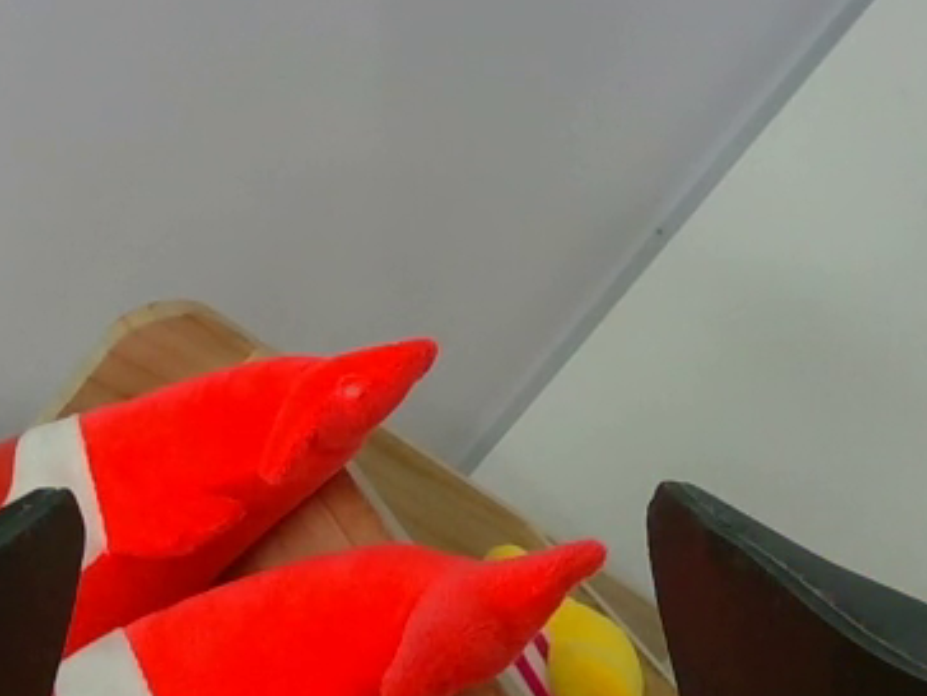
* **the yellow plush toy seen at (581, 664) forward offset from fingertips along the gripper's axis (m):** 0.10
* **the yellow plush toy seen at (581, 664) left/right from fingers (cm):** right: 10
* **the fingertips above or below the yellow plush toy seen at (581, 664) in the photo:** above
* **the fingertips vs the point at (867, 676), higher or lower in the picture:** higher
